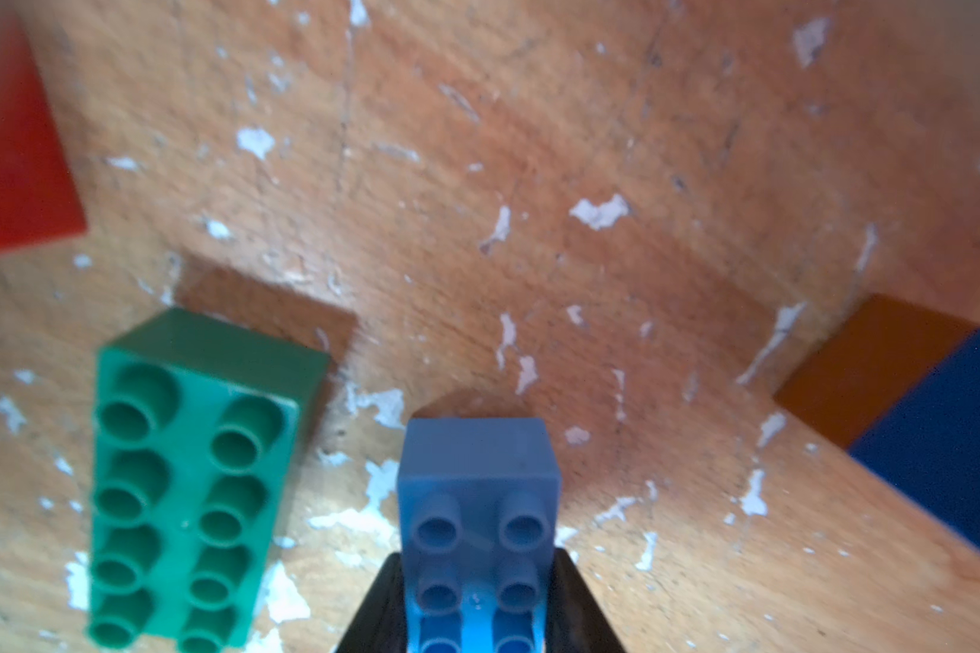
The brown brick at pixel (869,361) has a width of 2 cm.
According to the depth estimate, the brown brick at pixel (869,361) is 9 cm from the camera.
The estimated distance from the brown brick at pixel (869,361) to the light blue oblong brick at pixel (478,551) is 9 cm.
